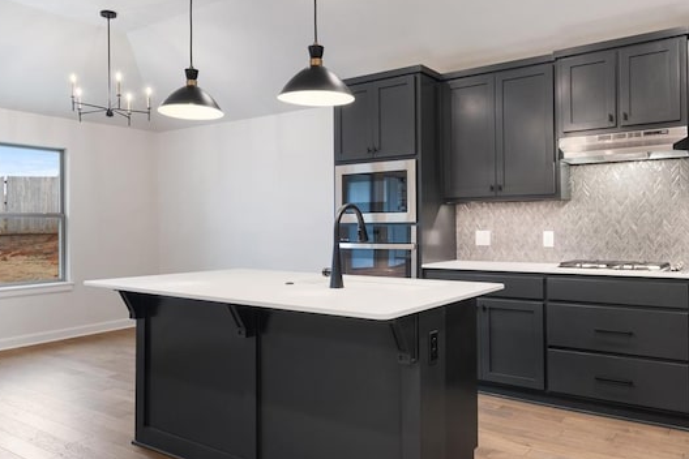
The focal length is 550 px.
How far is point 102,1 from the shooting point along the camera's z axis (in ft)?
14.0

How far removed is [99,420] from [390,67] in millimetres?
3499

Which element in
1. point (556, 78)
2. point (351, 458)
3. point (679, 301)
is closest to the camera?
point (351, 458)

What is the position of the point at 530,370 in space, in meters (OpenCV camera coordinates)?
(1.24, 0.95, 3.69)

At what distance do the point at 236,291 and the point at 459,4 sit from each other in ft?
8.88

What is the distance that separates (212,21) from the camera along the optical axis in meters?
4.65

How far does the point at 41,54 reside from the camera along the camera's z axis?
4.90 meters

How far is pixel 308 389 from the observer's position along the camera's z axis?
2.40 metres

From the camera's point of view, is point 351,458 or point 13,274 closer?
point 351,458

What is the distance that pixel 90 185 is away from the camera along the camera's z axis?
6.16 meters

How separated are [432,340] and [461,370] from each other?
0.39m

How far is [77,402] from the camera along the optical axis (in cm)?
378

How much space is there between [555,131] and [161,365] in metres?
3.00

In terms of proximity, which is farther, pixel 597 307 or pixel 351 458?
pixel 597 307

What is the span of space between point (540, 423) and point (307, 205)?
120 inches

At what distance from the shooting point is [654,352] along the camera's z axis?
3.29 metres

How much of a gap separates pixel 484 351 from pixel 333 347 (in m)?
1.91

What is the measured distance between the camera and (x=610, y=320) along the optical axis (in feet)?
11.2

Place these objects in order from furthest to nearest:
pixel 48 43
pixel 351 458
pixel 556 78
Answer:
pixel 48 43 → pixel 556 78 → pixel 351 458

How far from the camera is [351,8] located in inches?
163

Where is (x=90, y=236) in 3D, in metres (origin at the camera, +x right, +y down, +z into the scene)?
(-2.89, 0.08, 6.17)

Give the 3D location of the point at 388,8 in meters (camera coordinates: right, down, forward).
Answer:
(0.33, -1.66, 4.07)
